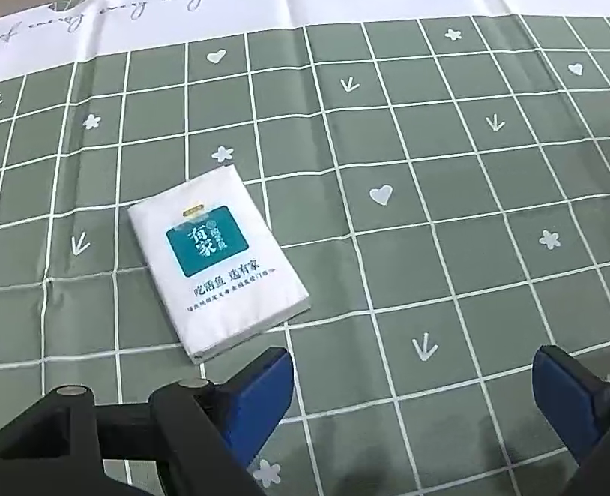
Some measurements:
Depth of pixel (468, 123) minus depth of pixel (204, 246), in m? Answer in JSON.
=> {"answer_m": 0.066}
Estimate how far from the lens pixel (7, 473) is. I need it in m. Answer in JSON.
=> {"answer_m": 0.068}
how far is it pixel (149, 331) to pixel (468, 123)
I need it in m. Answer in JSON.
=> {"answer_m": 0.243}
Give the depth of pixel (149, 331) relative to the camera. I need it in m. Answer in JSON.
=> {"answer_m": 0.292}
